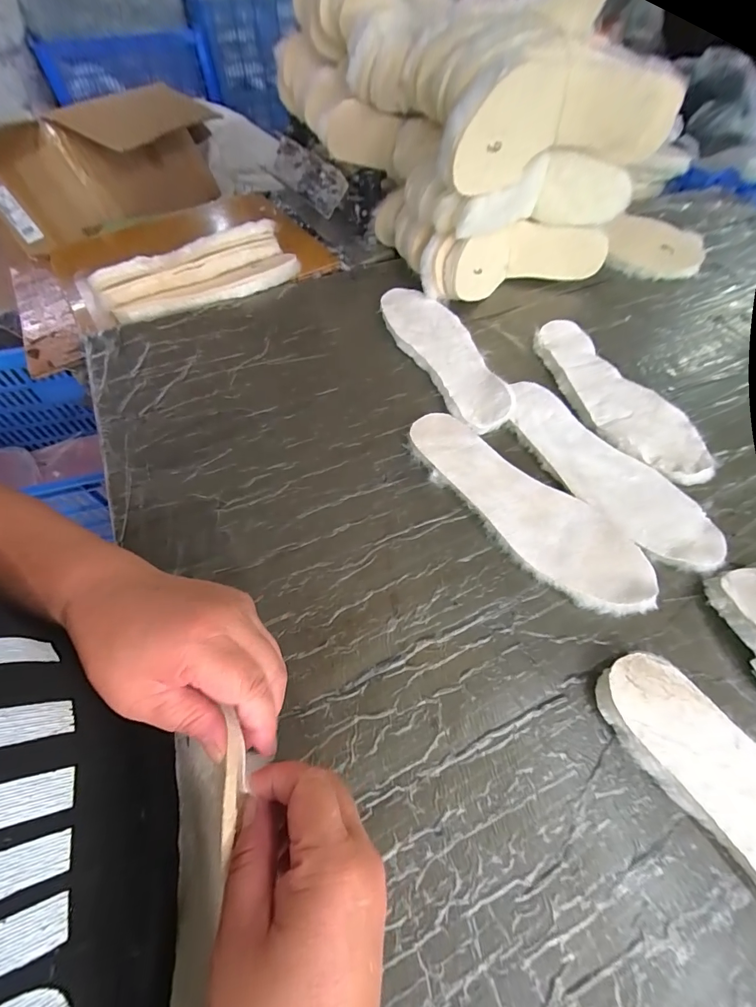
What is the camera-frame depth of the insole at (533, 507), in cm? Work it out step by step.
Edge pixels: (408, 436), (657, 602)
Physical size across the view ≈ 30.1 cm
Size in the image = √((657 - 408)² + (602 - 436)²) = 299 px
Focal length ≈ 390 px
Distance = focal length × physical size / size in the image = 390 × 30.1 / 299 = 39.3 cm
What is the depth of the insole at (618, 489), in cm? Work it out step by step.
Edge pixels: (512, 394), (724, 563)
Physical size across the view ≈ 29.1 cm
Size in the image = √((724 - 512)² + (563 - 394)²) = 271 px
Distance = focal length × physical size / size in the image = 390 × 29.1 / 271 = 41.9 cm
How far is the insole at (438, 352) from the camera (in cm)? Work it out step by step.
Edge pixels: (393, 289), (501, 426)
Physical size across the view ≈ 22.6 cm
Size in the image = √((501 - 393)² + (426 - 289)²) = 174 px
Distance = focal length × physical size / size in the image = 390 × 22.6 / 174 = 50.7 cm
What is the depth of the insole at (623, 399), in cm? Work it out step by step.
Edge pixels: (534, 335), (710, 480)
Physical size across the view ≈ 27.6 cm
Size in the image = √((710 - 534)² + (480 - 335)²) = 228 px
Distance = focal length × physical size / size in the image = 390 × 27.6 / 228 = 47.2 cm
